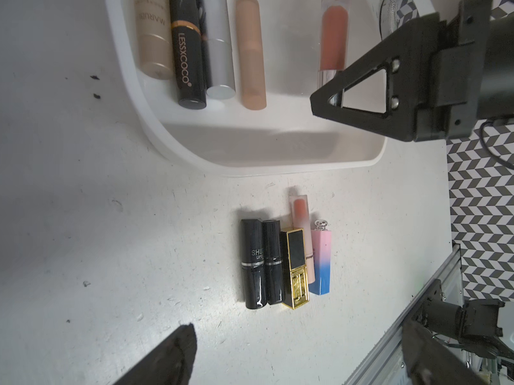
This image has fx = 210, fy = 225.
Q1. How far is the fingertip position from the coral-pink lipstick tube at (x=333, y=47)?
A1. 18.7cm

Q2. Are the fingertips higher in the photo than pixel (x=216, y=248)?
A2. no

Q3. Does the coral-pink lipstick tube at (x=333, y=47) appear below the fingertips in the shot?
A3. no

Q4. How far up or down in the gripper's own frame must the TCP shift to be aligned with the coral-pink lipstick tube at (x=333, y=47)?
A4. up 11.7cm

